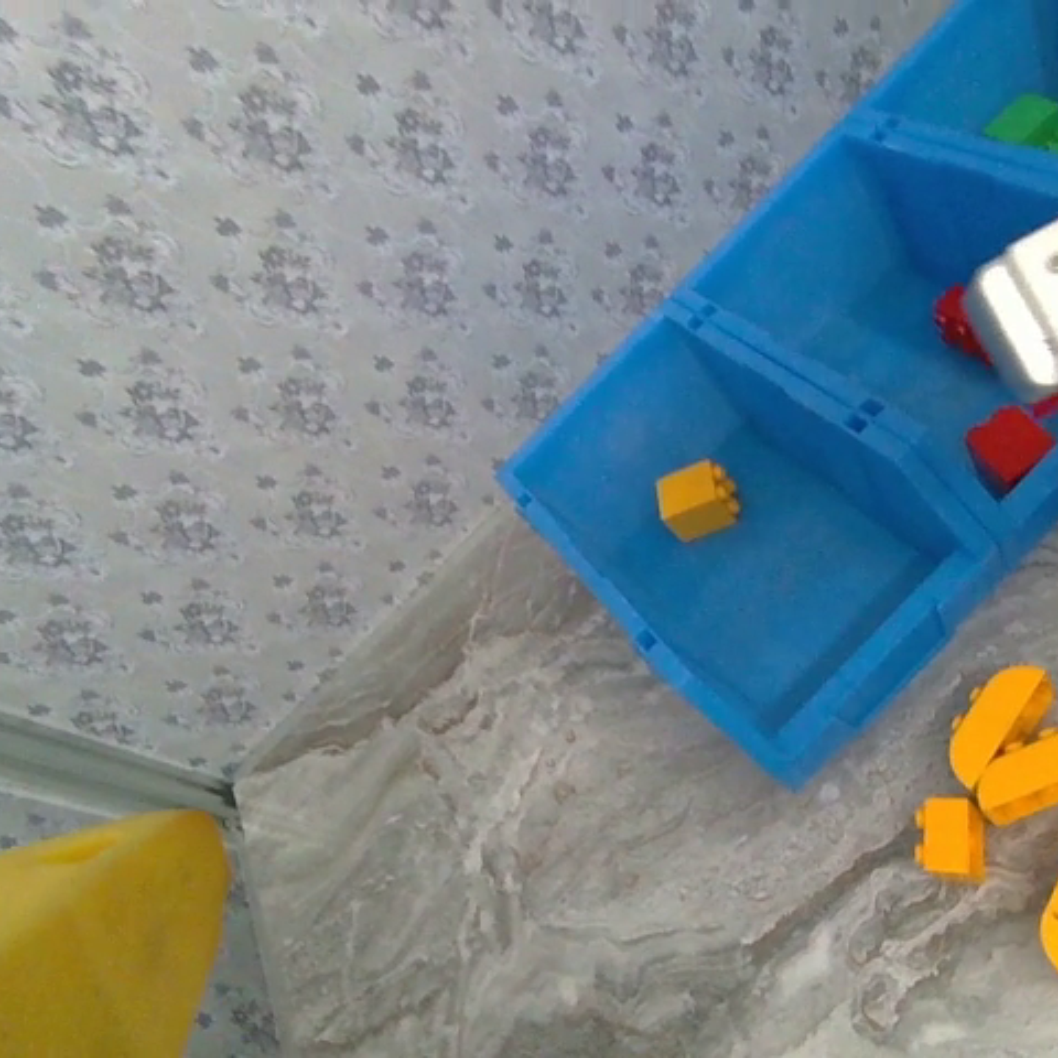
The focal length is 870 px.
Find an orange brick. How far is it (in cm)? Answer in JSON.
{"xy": [695, 499], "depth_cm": 53.8}
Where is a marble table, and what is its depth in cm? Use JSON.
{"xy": [587, 884], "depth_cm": 48.9}
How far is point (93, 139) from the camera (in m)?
0.450
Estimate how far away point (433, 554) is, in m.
0.701
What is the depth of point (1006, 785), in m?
0.374
